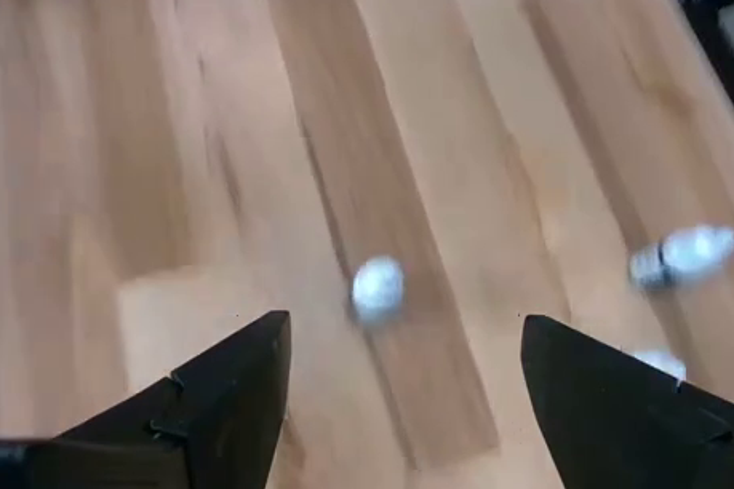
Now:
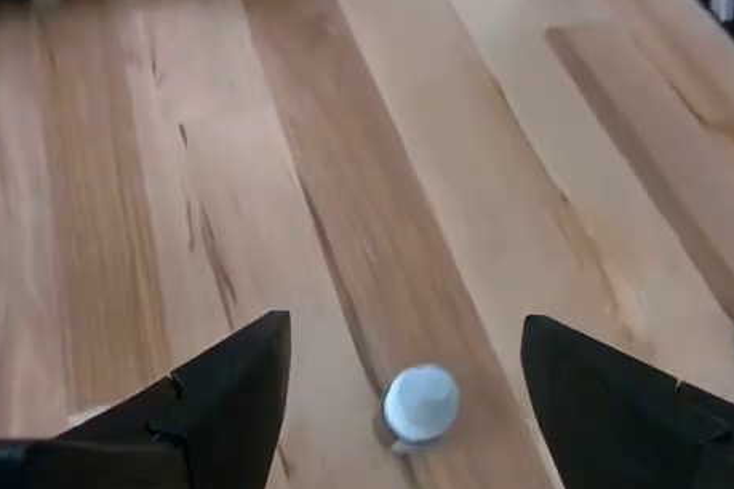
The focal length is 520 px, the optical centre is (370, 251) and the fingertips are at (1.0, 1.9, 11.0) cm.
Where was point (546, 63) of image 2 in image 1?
[516, 21]
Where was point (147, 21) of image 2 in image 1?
out of view
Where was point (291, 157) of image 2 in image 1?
[292, 94]
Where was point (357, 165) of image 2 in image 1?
[346, 105]
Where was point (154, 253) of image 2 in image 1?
[178, 165]
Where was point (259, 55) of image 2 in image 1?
out of view
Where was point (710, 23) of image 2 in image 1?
out of view
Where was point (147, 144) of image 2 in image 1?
[171, 74]
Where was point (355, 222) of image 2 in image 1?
[341, 153]
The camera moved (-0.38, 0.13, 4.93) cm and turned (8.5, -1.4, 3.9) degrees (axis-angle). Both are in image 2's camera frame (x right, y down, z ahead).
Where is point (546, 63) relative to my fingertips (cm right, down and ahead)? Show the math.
In image 1: (516, 21)
Lens distortion: small
Without the rotation = (516, 21) rotated by (-8.5, 1.4, -3.9) degrees = (509, 98)
Disparity in x = 509 − 546 = -37 px
Pixels from centre = 509 − 370 = 139 px
Depth = (focal length × move right − pixels from centre × move ahead) / disparity = (520 × (-0.38) − 139 × 4.93) / (-37) = (-197.6 − 685.27) / (-37) = -882.87 / (-37) = 23.9 cm
Right of the camera = (x − centre x) × depth / focal length = (546 − 370) × 23.9 / 520 = 8.1 cm
Down from the camera = (y − centre y) × depth / focal length = (63 − 251) × 23.9 / 520 = -8.6 cm
Offset = (right, down, depth) − fingertips = (8.1, -8.6, 23.9) − (1.0, 1.9, 11.0) = (7.1, -10.5, 12.9) cm
Between the fingers? no
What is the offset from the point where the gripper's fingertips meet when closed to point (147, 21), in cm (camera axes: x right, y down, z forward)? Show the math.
In image 1: out of view, so can't triangulate
Depth ≈ 22.8 cm
Right of the camera ≈ -9.9 cm
Down from the camera ≈ -10.2 cm
Offset = (right, down, depth) − fingertips = (-9.9, -10.2, 22.8) − (1.0, 1.9, 11.0) = (-10.9, -12.1, 11.8) cm
Between the fingers? no
